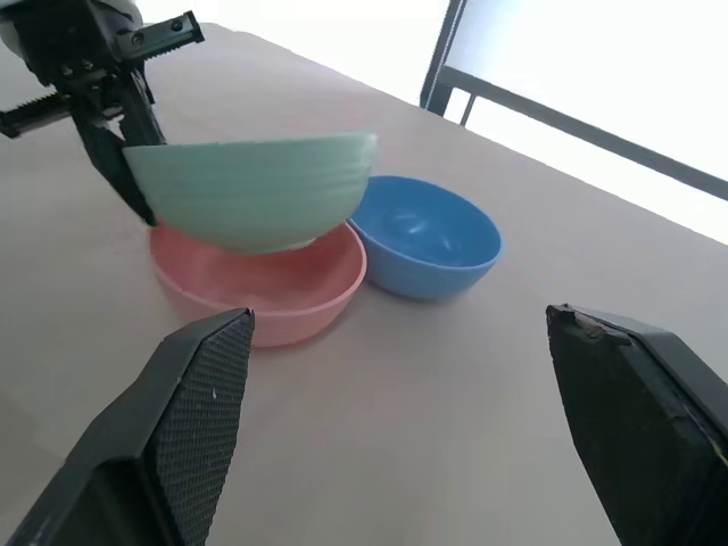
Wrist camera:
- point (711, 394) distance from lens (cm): 6.1
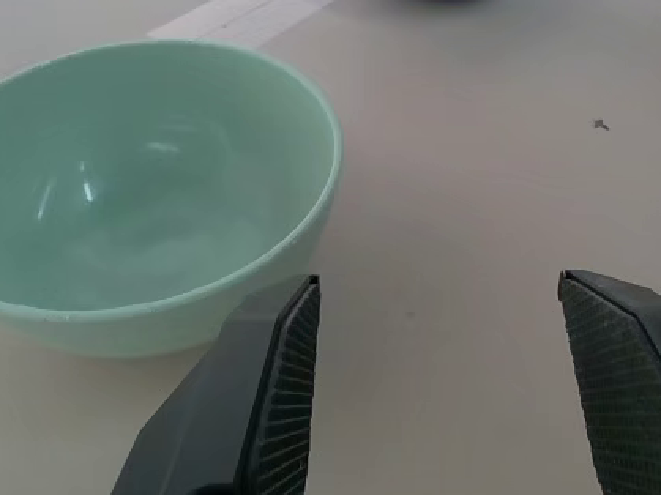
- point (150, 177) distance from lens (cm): 27.2
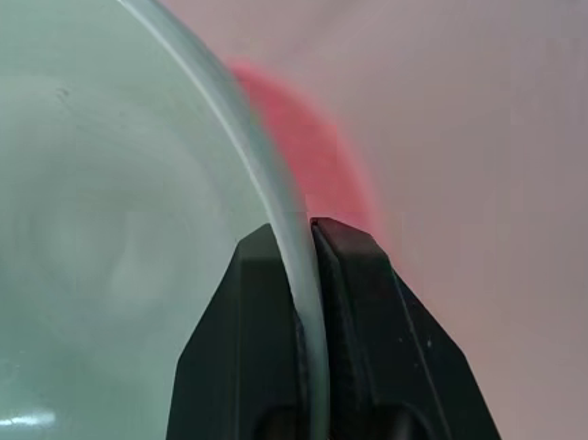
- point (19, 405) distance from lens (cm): 13.5
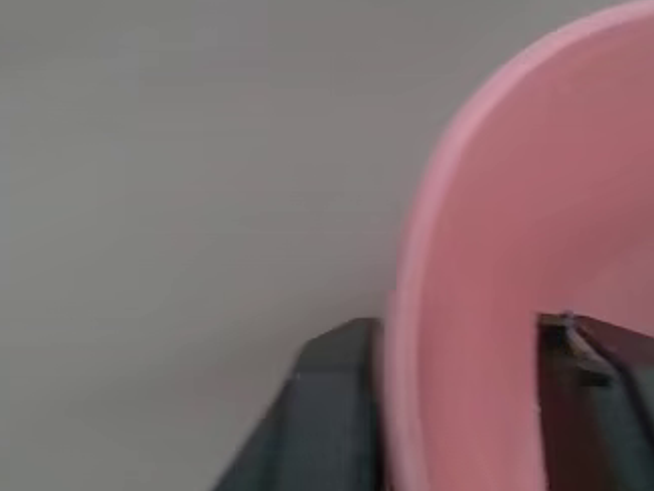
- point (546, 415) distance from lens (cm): 8.6
